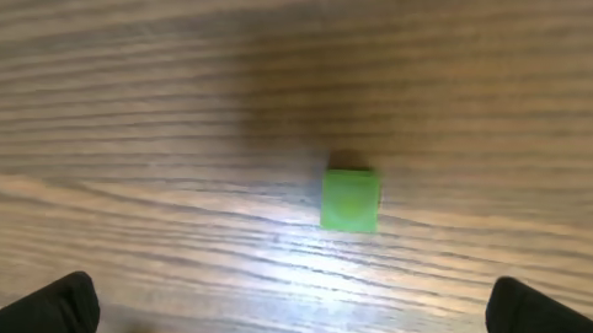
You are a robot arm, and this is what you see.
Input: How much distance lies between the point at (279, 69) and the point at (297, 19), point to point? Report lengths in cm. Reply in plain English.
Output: approx 2.9 cm
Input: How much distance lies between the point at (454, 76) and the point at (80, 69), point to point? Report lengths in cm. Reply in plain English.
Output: approx 21.5 cm
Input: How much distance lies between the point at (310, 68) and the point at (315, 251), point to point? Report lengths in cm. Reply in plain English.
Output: approx 10.2 cm
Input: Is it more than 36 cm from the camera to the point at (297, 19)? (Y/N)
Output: N
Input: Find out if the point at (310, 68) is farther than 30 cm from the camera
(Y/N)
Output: N
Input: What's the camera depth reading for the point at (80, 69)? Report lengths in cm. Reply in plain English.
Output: 23.9 cm from the camera.
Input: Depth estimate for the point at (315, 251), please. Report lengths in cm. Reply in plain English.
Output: It's about 22.5 cm away.
